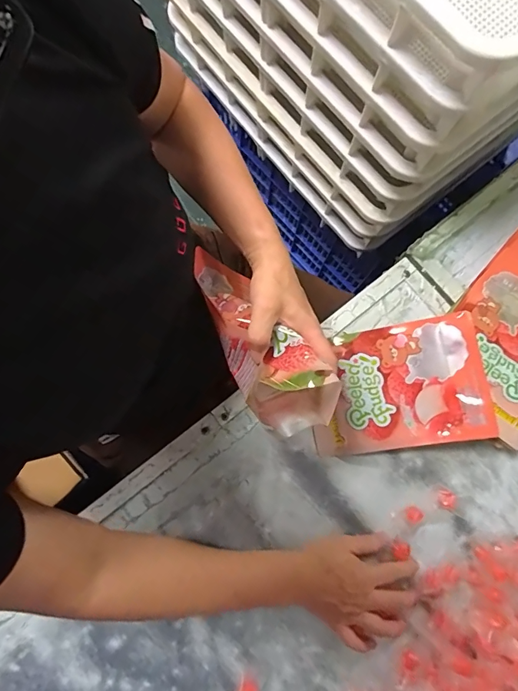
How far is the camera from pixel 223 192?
42.0 cm

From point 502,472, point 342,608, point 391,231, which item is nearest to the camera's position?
point 342,608

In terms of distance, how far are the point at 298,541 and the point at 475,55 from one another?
0.539 metres

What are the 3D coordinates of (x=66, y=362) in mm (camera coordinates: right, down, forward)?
(-276, 25, 578)

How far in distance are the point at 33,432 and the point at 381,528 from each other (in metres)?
0.465

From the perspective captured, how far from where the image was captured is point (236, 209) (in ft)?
1.370

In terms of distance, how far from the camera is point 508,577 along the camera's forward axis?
0.489 m

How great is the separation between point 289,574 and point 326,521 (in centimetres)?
8.2

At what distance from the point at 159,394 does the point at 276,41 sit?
0.533 meters

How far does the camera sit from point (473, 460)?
53.4 cm

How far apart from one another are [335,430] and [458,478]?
0.570 feet

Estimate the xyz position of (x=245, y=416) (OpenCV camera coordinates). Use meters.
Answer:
(-0.018, 0.095, 0.540)

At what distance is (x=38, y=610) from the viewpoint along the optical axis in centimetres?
34.9

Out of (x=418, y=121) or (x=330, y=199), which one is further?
(x=330, y=199)

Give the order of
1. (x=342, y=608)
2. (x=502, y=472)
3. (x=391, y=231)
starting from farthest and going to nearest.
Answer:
(x=391, y=231) → (x=502, y=472) → (x=342, y=608)

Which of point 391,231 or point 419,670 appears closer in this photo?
point 419,670

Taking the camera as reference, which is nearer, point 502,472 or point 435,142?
point 435,142

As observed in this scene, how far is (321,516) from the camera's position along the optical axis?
51.2 cm

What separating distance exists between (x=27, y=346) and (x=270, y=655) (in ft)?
1.660

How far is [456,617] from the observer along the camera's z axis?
47.9 centimetres

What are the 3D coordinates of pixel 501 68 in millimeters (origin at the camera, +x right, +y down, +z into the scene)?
(223, -255, 371)

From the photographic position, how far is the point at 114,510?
0.511 metres

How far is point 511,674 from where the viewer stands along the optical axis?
45.1 centimetres
